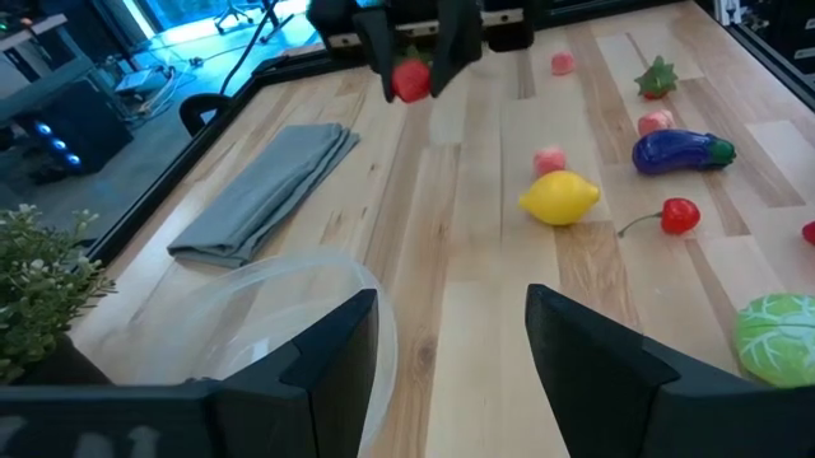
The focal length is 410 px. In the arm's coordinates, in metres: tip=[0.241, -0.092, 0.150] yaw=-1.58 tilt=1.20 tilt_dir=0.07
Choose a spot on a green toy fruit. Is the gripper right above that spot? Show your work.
Green toy fruit: at (773, 335)
Spot straight below the gripper: below the picture
Error right in the picture: about 0.155 m
Error up in the picture: about 0.053 m
Picture right, in the arm's axes = (cos(yaw), sin(yaw)) = (cos(-1.58), sin(-1.58)) = (-0.009, -1.000)
Picture up, in the arm's axes = (-sin(yaw), cos(yaw)) = (1.000, -0.009)
Move = error right * picture right + error up * picture up = 0.155 * (-0.009, -1.000) + 0.053 * (1.000, -0.009) = (0.052, -0.155) m
New position = tip + move = (0.241, -0.092) + (0.052, -0.155) = (0.293, -0.247) m
Distance to move = sqrt(0.052^2 + (-0.155)^2) = 0.163 m
Lined up (within 0.02 m)? 0.163 >= 0.02, so no
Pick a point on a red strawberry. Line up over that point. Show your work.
Red strawberry: at (417, 82)
Spot straight below the gripper: below the picture
Error right in the picture: about -0.013 m
Error up in the picture: about 0.238 m
Picture right, in the arm's axes = (cos(yaw), sin(yaw)) = (cos(-1.58), sin(-1.58)) = (-0.009, -1.000)
Picture up, in the arm's axes = (-sin(yaw), cos(yaw)) = (1.000, -0.009)
Move = error right * picture right + error up * picture up = -0.013 * (-0.009, -1.000) + 0.238 * (1.000, -0.009) = (0.238, 0.011) m
New position = tip + move = (0.241, -0.092) + (0.238, 0.011) = (0.479, -0.081) m
Distance to move = sqrt(0.238^2 + 0.011^2) = 0.238 m
Lined up before the move (within 0.02 m)? 0.238 >= 0.02, so no
